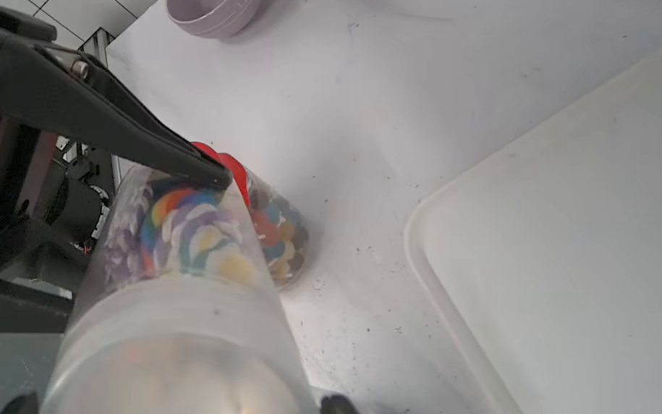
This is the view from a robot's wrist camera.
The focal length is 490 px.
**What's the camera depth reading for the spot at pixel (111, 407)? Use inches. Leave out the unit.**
3.2

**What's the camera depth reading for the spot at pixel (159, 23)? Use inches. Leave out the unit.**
23.3

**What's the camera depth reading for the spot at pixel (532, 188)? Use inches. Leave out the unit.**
14.0

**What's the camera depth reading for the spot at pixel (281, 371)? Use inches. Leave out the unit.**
3.5

